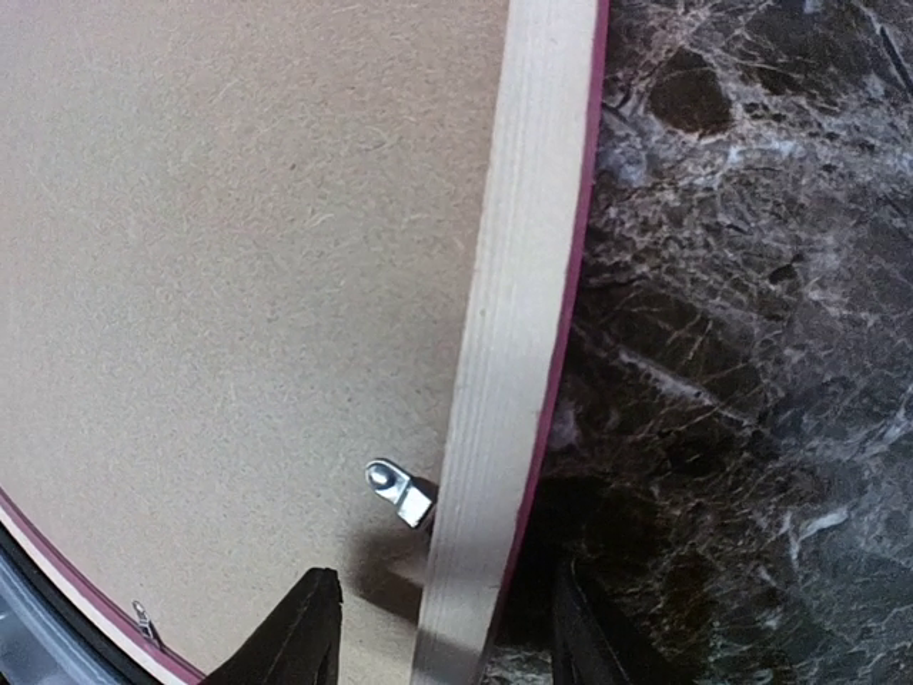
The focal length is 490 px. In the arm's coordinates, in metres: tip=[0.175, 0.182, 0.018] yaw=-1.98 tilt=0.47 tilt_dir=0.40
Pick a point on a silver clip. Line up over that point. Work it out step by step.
Silver clip: pixel (414, 495)
Where the gripper would land: (445, 591)
Gap right in the picture ≈ -0.008 m
Gap up in the picture ≈ 0.021 m
Picture right, in the arm's axes = (cos(yaw), sin(yaw)) = (cos(-1.98), sin(-1.98)) = (-0.398, -0.917)
Picture up, in the arm's axes = (-sin(yaw), cos(yaw)) = (0.917, -0.398)
Move = gap right × picture right + gap up × picture up = -0.008 × (-0.398, -0.917) + 0.021 × (0.917, -0.398) = (0.022, -0.001) m
Goal = tip + move = (0.175, 0.182) + (0.022, -0.001) = (0.197, 0.181) m
Distance to move = √(0.022² + (-0.001)²) = 0.022 m
Lined up already (within 0.02 m)? 0.022 ≥ 0.02, so no
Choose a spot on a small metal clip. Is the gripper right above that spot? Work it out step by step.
Small metal clip: pixel (144, 621)
Where the gripper would land: (445, 591)
Gap right in the picture ≈ -0.125 m
Gap up in the picture ≈ -0.062 m
Picture right, in the arm's axes = (cos(yaw), sin(yaw)) = (cos(-1.98), sin(-1.98)) = (-0.398, -0.917)
Picture up, in the arm's axes = (-sin(yaw), cos(yaw)) = (0.917, -0.398)
Move = gap right × picture right + gap up × picture up = -0.125 × (-0.398, -0.917) + (-0.062) × (0.917, -0.398) = (-0.007, 0.139) m
Goal = tip + move = (0.175, 0.182) + (-0.007, 0.139) = (0.168, 0.321) m
Distance to move = √((-0.007)² + 0.139²) = 0.139 m
Lined up (within 0.02 m)? 0.139 ≥ 0.02, so no
